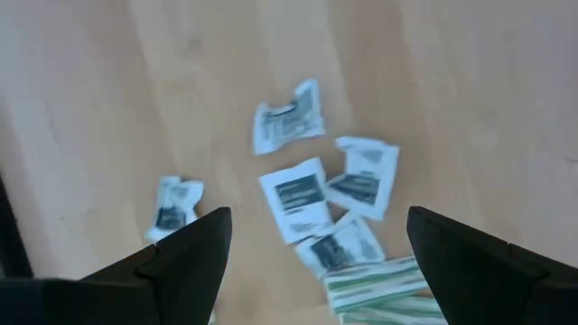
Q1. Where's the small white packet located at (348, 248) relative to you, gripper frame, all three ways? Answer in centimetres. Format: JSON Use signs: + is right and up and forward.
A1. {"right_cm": 3.1, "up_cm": -7.5, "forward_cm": 8.4}

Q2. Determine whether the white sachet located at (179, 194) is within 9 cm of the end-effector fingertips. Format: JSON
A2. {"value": false}

